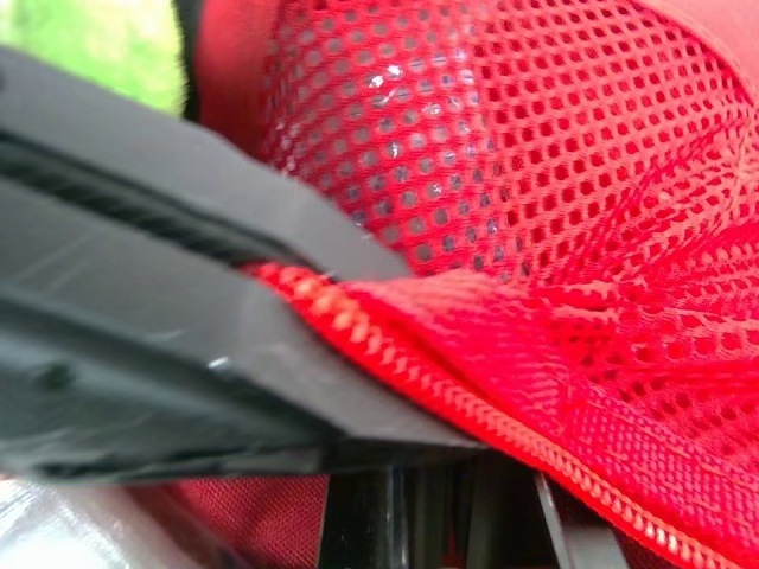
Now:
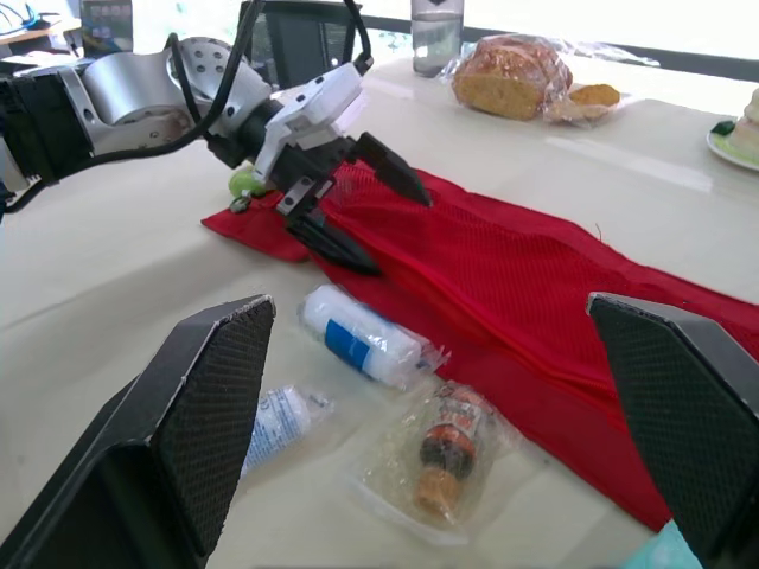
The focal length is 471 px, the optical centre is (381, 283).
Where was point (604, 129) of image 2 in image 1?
out of view
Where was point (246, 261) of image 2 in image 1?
out of view
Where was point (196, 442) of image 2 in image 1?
on the gripper
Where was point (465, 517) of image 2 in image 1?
out of view
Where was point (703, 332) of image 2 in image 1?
on the gripper
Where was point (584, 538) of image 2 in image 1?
out of view
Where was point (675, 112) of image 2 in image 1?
out of view
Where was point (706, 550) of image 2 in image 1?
on the gripper
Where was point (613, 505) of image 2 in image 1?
out of view
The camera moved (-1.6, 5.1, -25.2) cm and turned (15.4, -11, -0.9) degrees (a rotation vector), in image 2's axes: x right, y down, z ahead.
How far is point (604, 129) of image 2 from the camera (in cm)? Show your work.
In image 1: out of view, so can't triangulate
Estimated depth ~ 57.4 cm
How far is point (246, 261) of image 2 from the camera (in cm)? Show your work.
In image 1: out of view, so can't triangulate
Estimated depth ~ 38.6 cm
